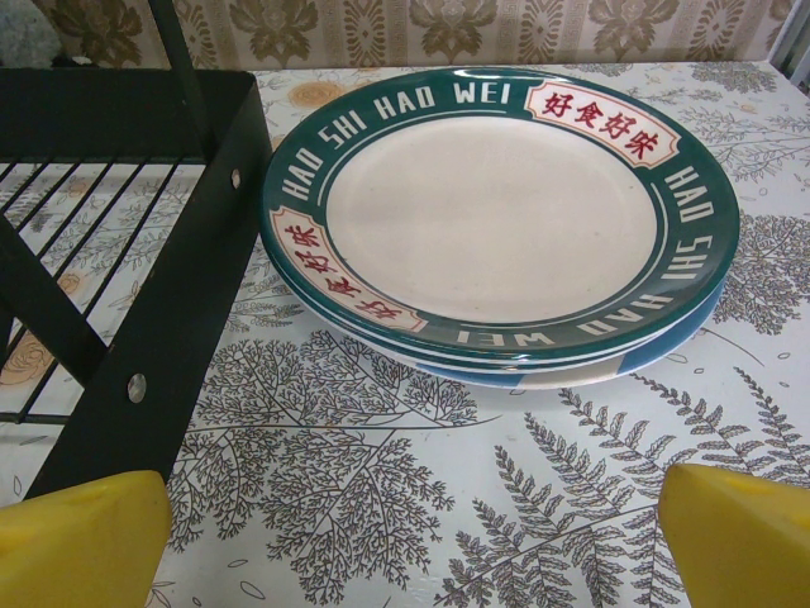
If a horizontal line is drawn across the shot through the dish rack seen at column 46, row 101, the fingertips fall below it.
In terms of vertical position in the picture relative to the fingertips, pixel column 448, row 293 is further up.
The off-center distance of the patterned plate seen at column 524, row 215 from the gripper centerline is 5.3 centimeters to the right.
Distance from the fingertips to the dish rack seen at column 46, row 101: 26.3 centimeters.
